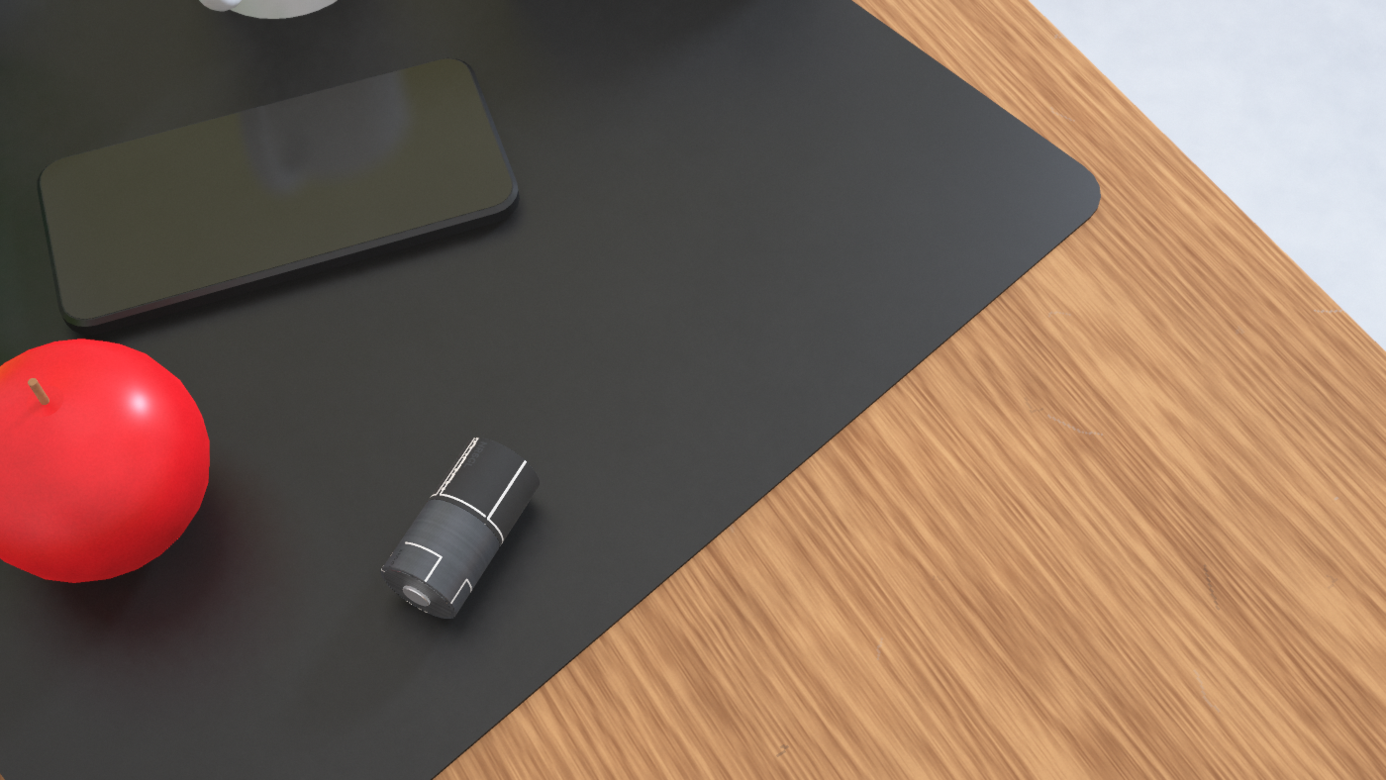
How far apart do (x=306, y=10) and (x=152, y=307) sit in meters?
0.15

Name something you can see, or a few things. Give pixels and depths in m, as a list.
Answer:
- battery (460, 528): 0.484 m

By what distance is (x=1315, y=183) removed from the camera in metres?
1.78

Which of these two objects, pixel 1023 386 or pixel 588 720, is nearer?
pixel 588 720

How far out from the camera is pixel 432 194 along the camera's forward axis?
57.3 cm

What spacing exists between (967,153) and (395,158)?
0.20 meters

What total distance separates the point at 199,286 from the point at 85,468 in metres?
0.11

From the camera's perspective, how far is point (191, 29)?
2.060ft

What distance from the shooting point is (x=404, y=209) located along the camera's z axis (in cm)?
56.9

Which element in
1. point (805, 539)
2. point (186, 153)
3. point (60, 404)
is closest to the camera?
point (60, 404)

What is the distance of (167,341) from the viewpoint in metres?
0.55

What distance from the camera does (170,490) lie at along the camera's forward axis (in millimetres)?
471

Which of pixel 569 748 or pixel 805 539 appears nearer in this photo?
pixel 569 748

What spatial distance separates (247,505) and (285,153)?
5.42 inches

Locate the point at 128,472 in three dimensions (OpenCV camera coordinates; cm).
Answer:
(-15.9, 2.3, 46.0)

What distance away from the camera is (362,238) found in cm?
56.3

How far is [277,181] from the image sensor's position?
0.58 meters

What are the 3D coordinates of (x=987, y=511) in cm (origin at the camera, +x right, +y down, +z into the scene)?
(9.3, 3.8, 51.5)
